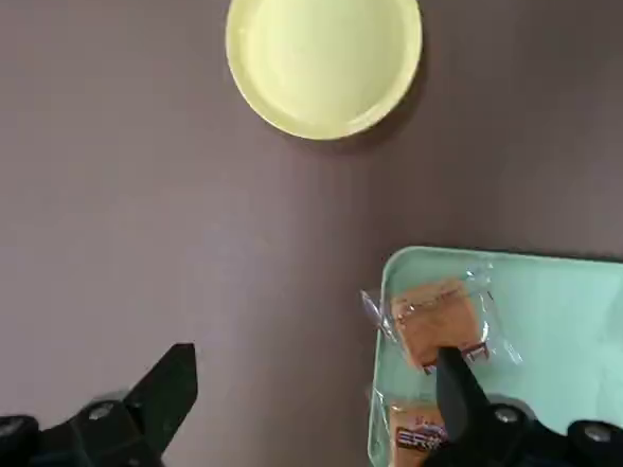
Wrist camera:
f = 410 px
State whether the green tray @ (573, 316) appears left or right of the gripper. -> right
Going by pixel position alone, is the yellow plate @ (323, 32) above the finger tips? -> yes
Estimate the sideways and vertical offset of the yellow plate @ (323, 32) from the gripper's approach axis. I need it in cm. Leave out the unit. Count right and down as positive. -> (-1.3, -20.0)
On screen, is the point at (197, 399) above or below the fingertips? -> below
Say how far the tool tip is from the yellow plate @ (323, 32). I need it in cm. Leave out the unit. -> 33.9
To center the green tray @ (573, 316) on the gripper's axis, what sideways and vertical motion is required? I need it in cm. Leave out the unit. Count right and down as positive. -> (24.2, 8.2)
